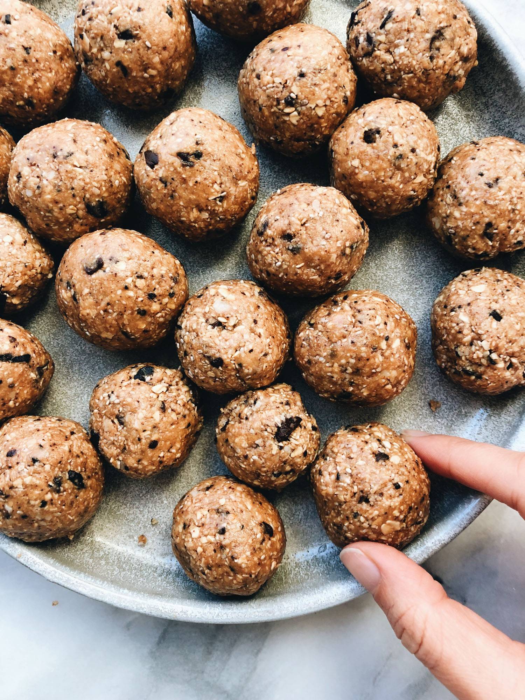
- Before I do anything, I need to know how wide the energy ball at <197, 174> is. I need it in cm. Leave out the unit.
= 3.6
- Can you tell how far the energy ball at <197, 174> is from the camera (cm)? Leave out the unit.
= 18.0
